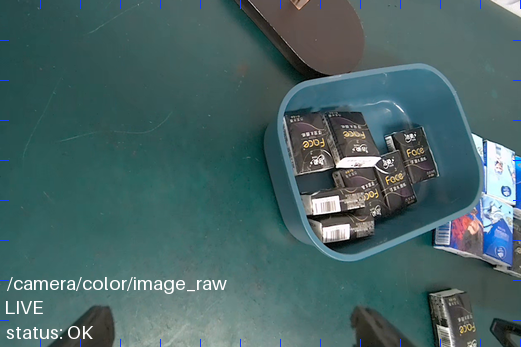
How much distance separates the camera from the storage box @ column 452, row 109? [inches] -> 12.7
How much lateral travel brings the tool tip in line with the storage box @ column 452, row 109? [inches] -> right by 9.9
